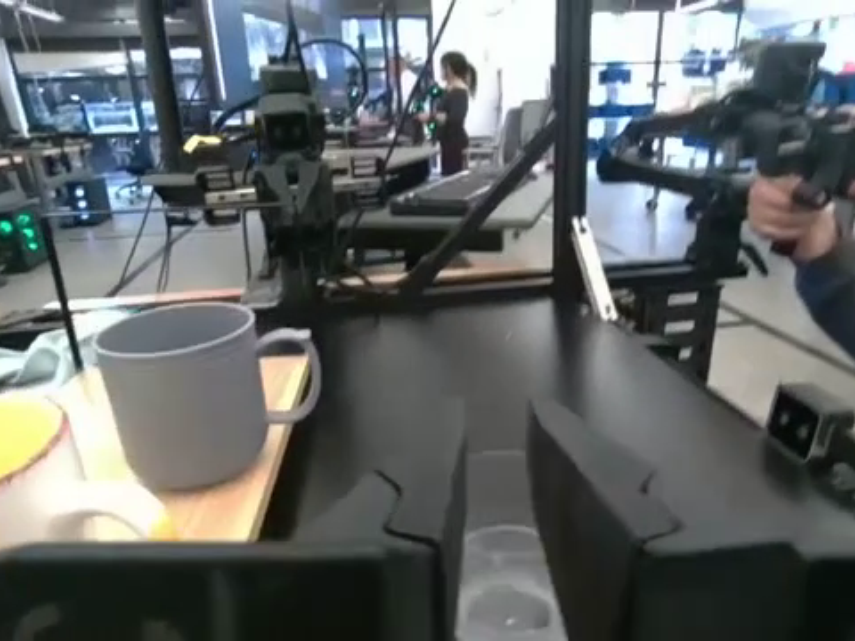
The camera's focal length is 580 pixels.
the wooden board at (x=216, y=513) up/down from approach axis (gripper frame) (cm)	15.1 down
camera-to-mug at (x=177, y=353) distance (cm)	30.1
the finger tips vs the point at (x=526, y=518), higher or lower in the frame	higher
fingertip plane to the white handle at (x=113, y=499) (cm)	7.0
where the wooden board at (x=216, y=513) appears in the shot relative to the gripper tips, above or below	below
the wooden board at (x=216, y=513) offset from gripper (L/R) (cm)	13.8 to the left
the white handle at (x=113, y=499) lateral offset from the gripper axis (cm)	12.6 to the left
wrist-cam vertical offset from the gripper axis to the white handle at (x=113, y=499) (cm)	7.0 down
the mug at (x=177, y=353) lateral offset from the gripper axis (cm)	15.1 to the left
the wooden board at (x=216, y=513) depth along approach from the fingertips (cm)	16.7
